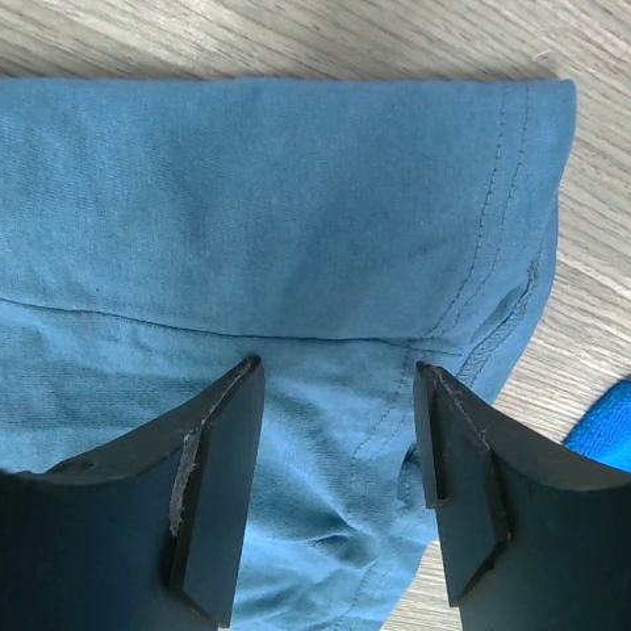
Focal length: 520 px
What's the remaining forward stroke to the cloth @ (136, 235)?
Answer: 1.3 centimetres
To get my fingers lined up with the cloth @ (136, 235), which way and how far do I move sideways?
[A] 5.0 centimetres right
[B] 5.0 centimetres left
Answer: [B] 5.0 centimetres left
